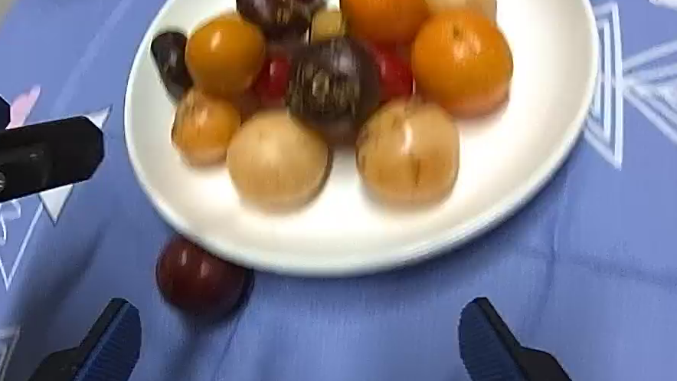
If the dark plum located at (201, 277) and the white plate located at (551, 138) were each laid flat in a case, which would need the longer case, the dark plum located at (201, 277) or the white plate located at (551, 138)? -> the white plate
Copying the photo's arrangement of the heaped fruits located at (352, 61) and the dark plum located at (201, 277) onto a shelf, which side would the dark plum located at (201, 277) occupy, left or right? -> left
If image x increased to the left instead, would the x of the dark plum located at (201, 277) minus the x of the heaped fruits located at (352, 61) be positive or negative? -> positive
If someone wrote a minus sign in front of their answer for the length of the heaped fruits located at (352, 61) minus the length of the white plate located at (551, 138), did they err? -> no
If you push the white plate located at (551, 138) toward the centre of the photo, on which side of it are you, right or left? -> right
